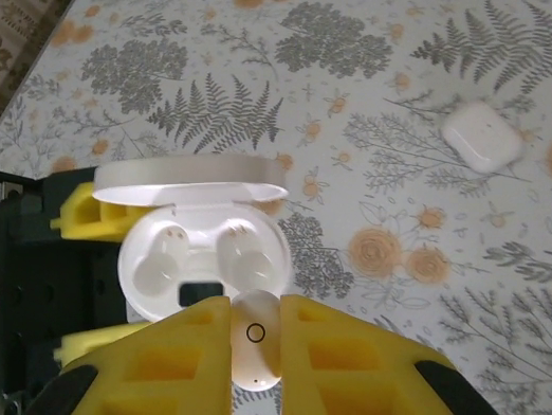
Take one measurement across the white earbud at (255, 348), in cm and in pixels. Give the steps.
Actual span ≈ 2.1 cm
Endpoints: (254, 290), (256, 391)
Apparent span = √((256 - 254)² + (391 - 290)²) = 101 px
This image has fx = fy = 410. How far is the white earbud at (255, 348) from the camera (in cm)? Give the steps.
Distance = focal length · actual span / apparent span = 410 · 2.1 / 101 = 8.5 cm
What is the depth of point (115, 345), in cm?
7.0
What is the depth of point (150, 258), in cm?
14.3
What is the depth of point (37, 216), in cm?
15.3
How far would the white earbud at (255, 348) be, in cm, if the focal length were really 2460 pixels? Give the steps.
Distance = focal length · actual span / apparent span = 2460 · 2.1 / 101 = 51.1 cm
